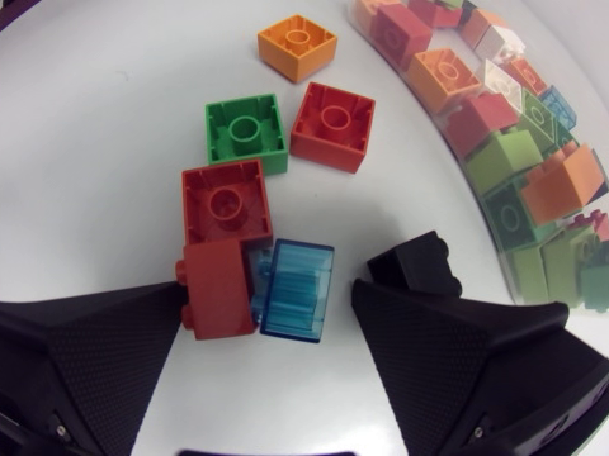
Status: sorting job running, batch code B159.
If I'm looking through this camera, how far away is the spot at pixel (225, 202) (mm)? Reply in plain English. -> I'd say 109 mm.
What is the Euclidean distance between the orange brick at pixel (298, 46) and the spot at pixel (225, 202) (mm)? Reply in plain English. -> ~94 mm
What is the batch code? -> B159
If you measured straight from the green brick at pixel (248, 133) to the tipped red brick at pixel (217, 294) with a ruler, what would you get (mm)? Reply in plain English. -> 73 mm or so.
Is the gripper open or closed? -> The gripper is open, with a wide gap between its fingers.
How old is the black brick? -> Can't tell from the photo.
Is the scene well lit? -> Yes, it is lit well enough to see the bricks clearly.
